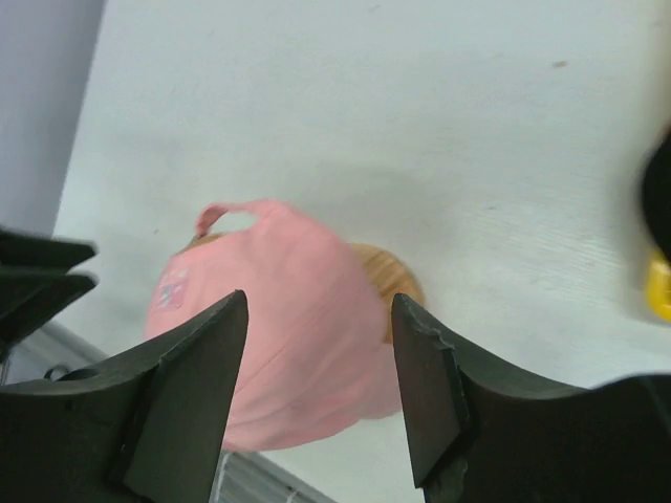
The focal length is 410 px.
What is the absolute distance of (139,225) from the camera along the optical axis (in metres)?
0.605

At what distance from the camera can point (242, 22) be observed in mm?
538

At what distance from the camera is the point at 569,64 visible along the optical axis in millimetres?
362

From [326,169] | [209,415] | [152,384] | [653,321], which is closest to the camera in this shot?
[152,384]

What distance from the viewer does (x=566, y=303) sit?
0.352 m

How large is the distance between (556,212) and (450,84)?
16.4 centimetres

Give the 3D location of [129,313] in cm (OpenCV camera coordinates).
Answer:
(-30.6, 8.3, 60.4)

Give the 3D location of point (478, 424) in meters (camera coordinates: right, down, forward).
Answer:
(0.021, 0.025, 0.061)

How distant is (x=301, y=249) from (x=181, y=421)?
0.157m

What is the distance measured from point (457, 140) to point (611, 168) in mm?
134

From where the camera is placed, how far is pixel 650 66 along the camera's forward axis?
13.19 inches

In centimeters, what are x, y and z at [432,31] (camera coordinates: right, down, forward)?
(10.0, -23.4, 42.1)

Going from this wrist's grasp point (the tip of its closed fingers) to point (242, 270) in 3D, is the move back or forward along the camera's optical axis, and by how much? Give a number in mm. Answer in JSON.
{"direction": "forward", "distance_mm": 80}

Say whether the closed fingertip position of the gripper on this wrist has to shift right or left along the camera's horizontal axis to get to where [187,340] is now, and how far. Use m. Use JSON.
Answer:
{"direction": "left", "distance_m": 0.029}

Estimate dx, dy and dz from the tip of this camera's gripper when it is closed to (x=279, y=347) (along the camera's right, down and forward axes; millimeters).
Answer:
(-24, 32, 72)

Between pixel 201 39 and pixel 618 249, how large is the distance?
1.863 ft

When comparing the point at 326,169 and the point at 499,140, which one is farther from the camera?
the point at 326,169

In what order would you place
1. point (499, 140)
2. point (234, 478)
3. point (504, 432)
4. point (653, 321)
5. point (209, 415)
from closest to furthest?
1. point (504, 432)
2. point (209, 415)
3. point (653, 321)
4. point (499, 140)
5. point (234, 478)

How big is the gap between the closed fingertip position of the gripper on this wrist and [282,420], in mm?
117

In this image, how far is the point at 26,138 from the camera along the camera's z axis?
68.0 centimetres

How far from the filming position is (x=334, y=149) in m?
0.464

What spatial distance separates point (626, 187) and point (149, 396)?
0.390 meters

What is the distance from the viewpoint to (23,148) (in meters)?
0.681

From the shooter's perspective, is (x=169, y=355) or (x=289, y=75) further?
(x=289, y=75)

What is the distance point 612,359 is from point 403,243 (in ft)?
0.678

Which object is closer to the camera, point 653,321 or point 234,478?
point 653,321

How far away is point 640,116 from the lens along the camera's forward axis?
336 millimetres
